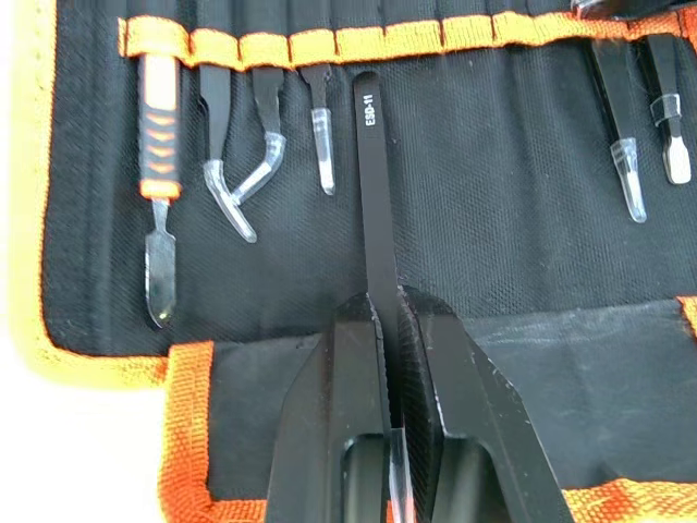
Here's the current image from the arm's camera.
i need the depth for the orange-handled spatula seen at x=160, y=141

Around 11.8 centimetres

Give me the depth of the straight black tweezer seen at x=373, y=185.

Around 12.0 centimetres

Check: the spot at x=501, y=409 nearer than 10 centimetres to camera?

Yes

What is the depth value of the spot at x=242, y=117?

Around 12.8 centimetres

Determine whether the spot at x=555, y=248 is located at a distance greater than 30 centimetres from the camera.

No

